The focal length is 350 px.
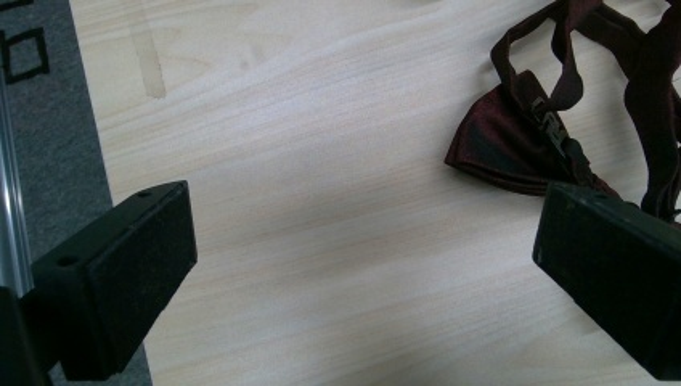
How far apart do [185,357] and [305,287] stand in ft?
0.199

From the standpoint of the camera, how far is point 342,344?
0.149 meters

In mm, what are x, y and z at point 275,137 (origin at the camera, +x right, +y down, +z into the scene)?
(-30, -25, 159)

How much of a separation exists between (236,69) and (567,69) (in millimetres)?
139

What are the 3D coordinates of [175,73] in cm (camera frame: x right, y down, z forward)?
(-7.8, -5.7, 16.5)

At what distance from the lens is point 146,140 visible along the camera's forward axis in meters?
0.162

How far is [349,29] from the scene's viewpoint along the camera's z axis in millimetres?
163

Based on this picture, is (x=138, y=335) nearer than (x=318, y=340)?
Yes

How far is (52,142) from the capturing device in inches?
33.31

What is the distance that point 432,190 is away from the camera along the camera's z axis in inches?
6.06

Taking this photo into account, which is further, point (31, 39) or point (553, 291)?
point (31, 39)

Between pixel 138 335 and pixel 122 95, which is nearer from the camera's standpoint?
pixel 138 335

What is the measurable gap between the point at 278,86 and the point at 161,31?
0.213ft

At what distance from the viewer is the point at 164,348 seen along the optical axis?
151 millimetres

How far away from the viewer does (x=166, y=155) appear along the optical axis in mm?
161

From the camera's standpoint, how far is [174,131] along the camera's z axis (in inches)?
6.37

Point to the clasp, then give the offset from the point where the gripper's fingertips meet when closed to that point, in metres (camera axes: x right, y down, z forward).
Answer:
(553, 131), offset (0.071, -0.026, 0.020)

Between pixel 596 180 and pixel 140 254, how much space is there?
158 mm
